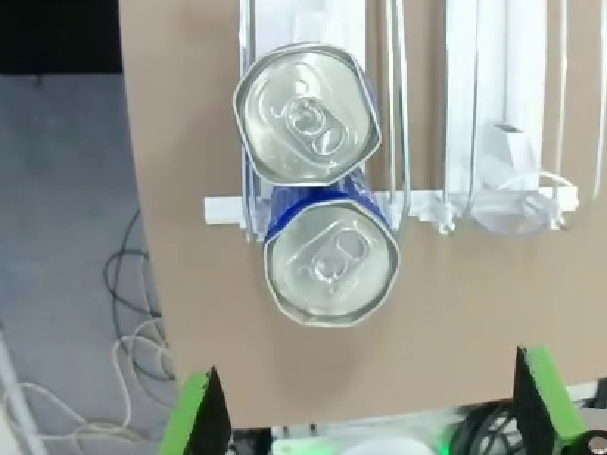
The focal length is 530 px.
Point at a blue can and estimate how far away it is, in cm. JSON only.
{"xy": [332, 248], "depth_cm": 19.8}
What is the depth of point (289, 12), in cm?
29.5
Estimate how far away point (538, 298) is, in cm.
37.5
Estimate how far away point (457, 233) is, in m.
0.35
